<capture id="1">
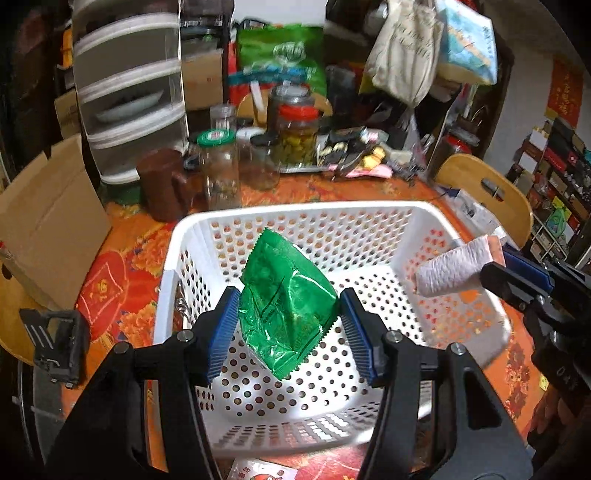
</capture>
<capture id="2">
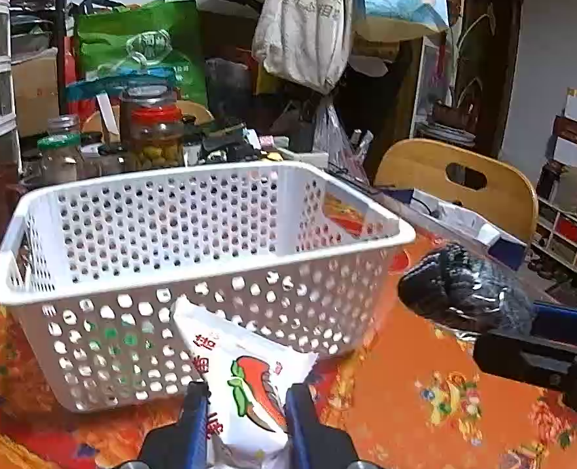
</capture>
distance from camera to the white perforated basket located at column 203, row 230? 44.2 centimeters
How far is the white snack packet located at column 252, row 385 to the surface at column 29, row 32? 104.7 centimeters
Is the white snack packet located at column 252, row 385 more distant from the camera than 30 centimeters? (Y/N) N
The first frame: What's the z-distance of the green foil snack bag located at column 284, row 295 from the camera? 11.8 centimeters
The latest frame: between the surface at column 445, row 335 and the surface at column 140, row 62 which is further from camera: the surface at column 140, row 62
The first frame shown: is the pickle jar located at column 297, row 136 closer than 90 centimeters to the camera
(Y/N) Y
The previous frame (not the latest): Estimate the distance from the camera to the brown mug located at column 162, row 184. 32.8 centimeters
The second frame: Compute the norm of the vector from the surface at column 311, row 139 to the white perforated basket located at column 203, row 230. 50.1 centimeters
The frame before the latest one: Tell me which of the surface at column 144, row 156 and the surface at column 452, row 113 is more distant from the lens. the surface at column 452, row 113
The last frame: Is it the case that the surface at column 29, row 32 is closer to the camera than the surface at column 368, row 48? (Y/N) Y
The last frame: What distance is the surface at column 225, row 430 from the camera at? 10.0 centimeters
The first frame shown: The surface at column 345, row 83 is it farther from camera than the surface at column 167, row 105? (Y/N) Y
